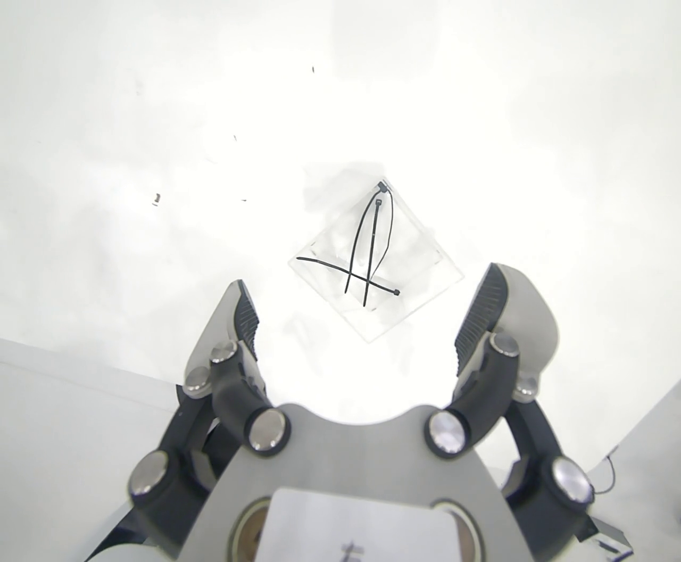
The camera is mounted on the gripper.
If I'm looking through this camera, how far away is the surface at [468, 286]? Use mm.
~214 mm.

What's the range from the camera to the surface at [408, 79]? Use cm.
~16.5 cm.

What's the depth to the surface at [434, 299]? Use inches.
~8.7 in.

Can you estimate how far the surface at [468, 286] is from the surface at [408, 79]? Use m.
~0.170 m.

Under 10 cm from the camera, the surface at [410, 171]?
No.

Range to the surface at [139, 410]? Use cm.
~124.4 cm.

